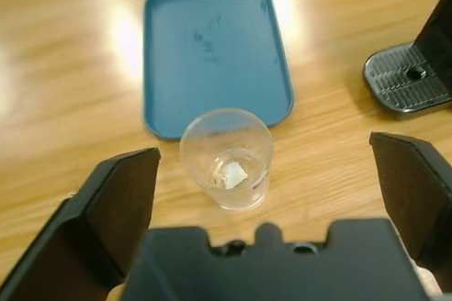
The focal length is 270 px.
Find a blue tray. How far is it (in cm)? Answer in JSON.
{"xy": [213, 50], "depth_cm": 34.7}
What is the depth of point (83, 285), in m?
0.075
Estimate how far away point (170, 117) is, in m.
0.314
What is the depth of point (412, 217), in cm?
8.9
